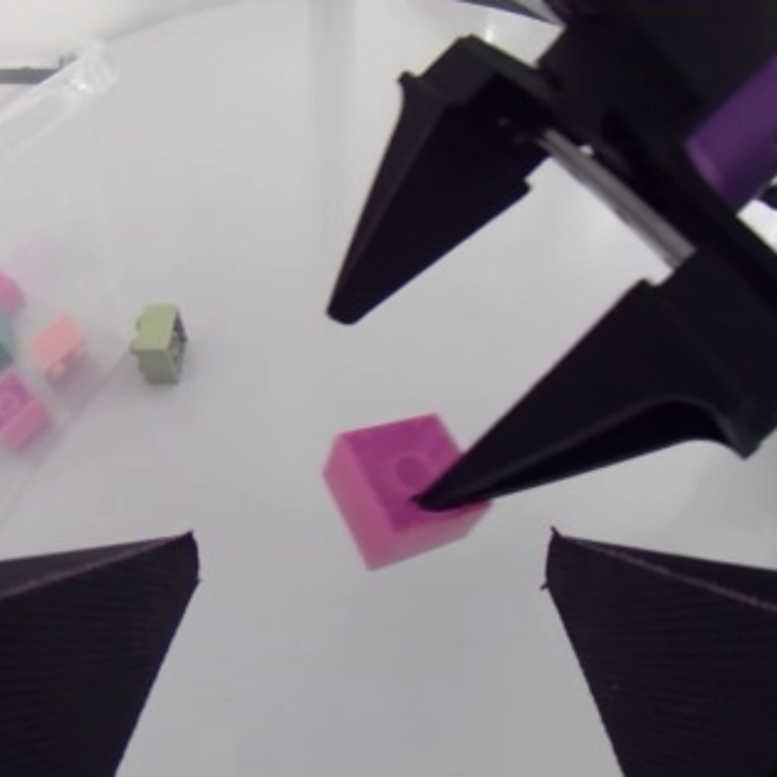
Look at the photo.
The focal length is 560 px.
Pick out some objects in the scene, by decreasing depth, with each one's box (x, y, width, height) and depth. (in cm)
teal toy block: [129, 304, 59, 80]; 27.5 cm
pink toy block: [25, 314, 62, 67]; 25.0 cm
pink toy block: [324, 416, 166, 153]; 13.7 cm

